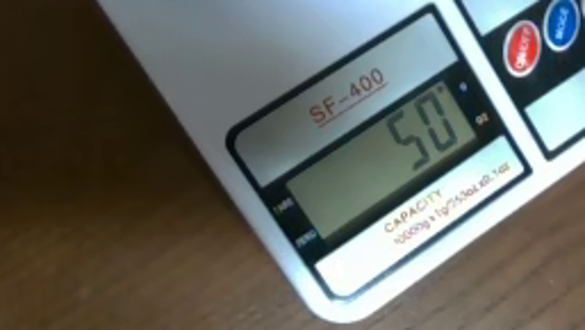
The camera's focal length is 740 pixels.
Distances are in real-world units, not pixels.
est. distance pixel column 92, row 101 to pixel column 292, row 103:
6 centimetres
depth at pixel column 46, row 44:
21 centimetres
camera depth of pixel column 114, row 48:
21 centimetres
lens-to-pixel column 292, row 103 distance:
19 centimetres
